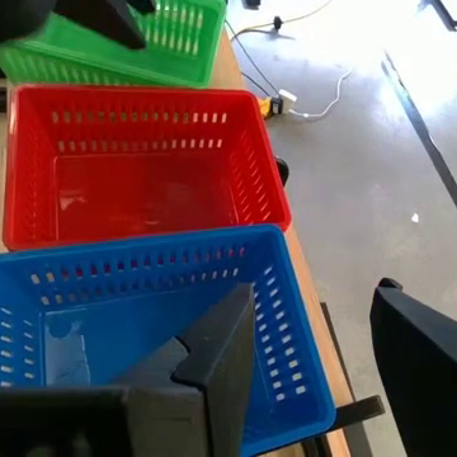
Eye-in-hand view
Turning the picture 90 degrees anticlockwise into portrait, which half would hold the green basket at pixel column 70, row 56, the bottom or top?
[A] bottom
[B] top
[A]
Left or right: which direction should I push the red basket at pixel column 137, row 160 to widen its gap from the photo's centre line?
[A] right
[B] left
[B]
